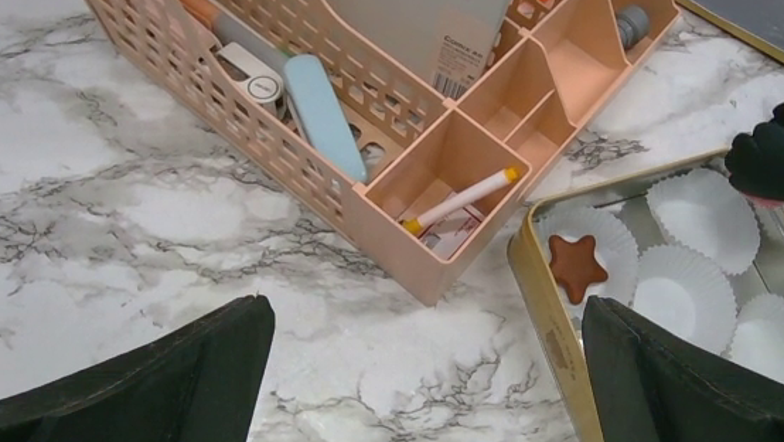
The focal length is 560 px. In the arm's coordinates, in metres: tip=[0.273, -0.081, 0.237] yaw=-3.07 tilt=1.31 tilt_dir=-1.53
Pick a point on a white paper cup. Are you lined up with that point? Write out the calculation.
White paper cup: pixel (682, 293)
Going straight down, the gripper lands at: (391, 416)
Offset right in the picture ≈ 0.206 m
Offset up in the picture ≈ 0.088 m
Picture right, in the arm's axes = (cos(yaw), sin(yaw)) = (cos(-3.07), sin(-3.07)) = (-0.997, -0.072)
Picture up, in the arm's axes = (-sin(yaw), cos(yaw)) = (0.072, -0.997)
Move = offset right · picture right + offset up · picture up = 0.206 · (-0.997, -0.072) + 0.088 · (0.072, -0.997) = (-0.199, -0.103) m
Target = tip + move = (0.273, -0.081) + (-0.199, -0.103) = (0.074, -0.184) m
Distance to move = √((-0.199)² + (-0.103)²) = 0.224 m
Lined up (within 0.02 m)? 0.224 ≥ 0.02, so no
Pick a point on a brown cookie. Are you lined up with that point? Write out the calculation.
Brown cookie: pixel (576, 268)
Going straight down, the gripper lands at: (391, 416)
Offset right in the picture ≈ 0.123 m
Offset up in the picture ≈ 0.099 m
Picture right, in the arm's axes = (cos(yaw), sin(yaw)) = (cos(-3.07), sin(-3.07)) = (-0.997, -0.072)
Picture up, in the arm's axes = (-sin(yaw), cos(yaw)) = (0.072, -0.997)
Move = offset right · picture right + offset up · picture up = 0.123 · (-0.997, -0.072) + 0.099 · (0.072, -0.997) = (-0.116, -0.108) m
Target = tip + move = (0.273, -0.081) + (-0.116, -0.108) = (0.157, -0.189) m
Distance to move = √((-0.116)² + (-0.108)²) = 0.158 m
Lined up (within 0.02 m)? 0.158 ≥ 0.02, so no
